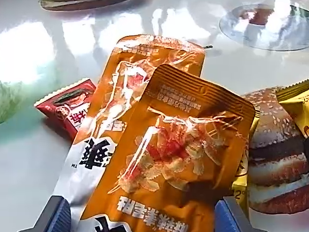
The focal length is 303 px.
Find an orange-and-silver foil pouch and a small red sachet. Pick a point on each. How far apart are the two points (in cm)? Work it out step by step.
Orange-and-silver foil pouch: at (157, 189), depth ≈ 11.8 cm
Small red sachet: at (66, 108), depth ≈ 15.6 cm
Difference in the image plane ≈ 5.7 cm
Depth difference = 15.6 - 11.8 = 3.8 cm
Distance = √(difference in the image plane² + depth difference²) = √(5.7² + 3.8²) = 6.9 cm
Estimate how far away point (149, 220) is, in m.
0.11
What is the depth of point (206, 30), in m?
0.22
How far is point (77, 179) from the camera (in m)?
0.13
